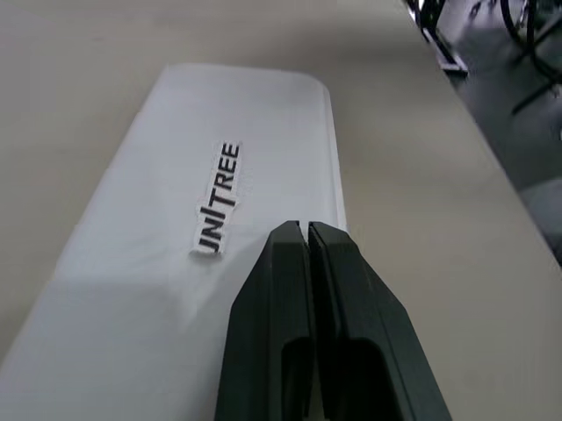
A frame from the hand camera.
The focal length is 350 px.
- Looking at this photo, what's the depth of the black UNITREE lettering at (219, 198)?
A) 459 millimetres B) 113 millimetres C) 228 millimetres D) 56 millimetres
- B
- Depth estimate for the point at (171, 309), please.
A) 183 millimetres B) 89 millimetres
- B
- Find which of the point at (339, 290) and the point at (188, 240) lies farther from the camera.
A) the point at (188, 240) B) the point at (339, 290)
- A
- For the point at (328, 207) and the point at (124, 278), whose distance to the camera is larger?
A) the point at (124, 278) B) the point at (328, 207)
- B
